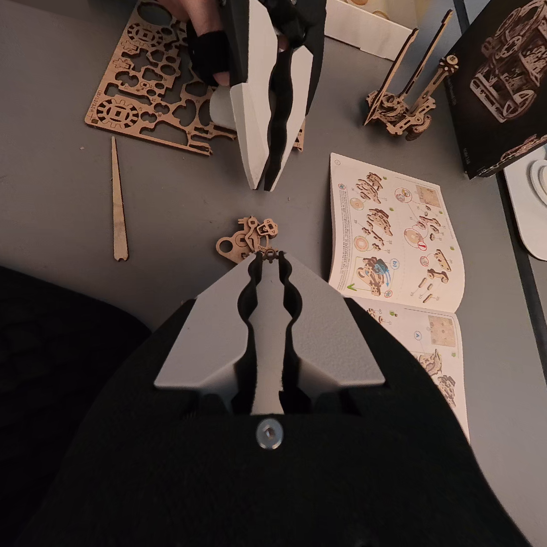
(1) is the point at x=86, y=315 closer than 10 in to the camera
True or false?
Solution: true
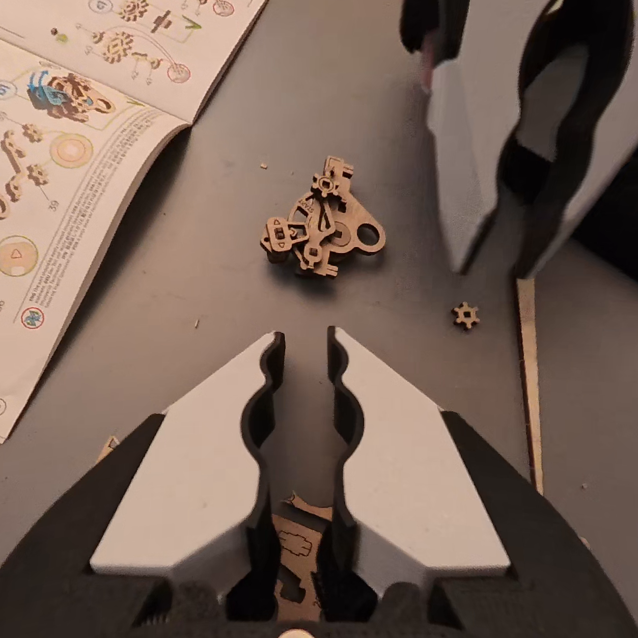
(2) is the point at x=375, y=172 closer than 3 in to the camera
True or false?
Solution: false
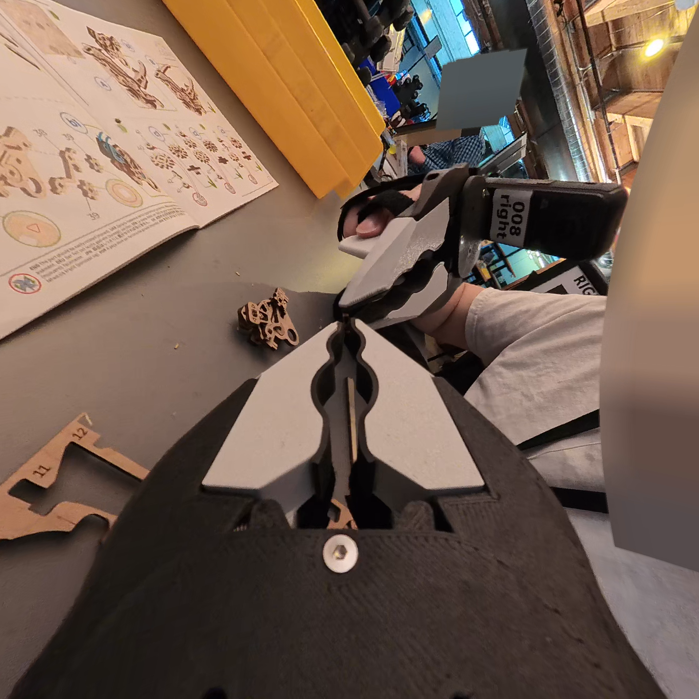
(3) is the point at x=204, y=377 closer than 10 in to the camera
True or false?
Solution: true
